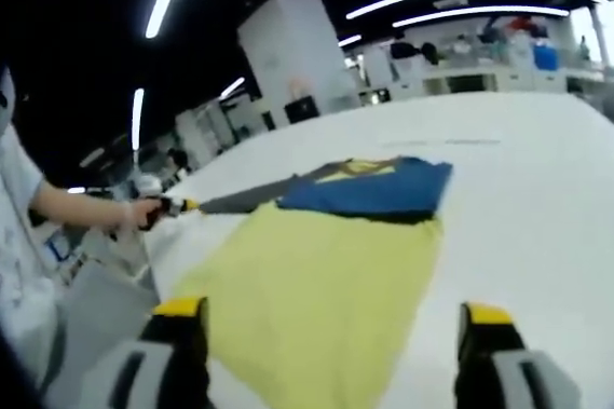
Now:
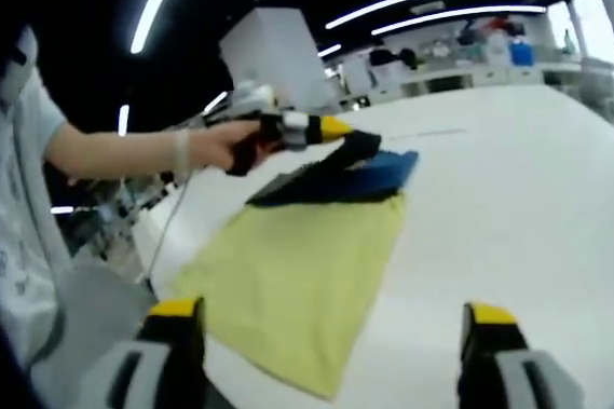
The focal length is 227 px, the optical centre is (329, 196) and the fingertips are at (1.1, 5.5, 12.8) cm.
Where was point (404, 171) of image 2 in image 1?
[438, 184]
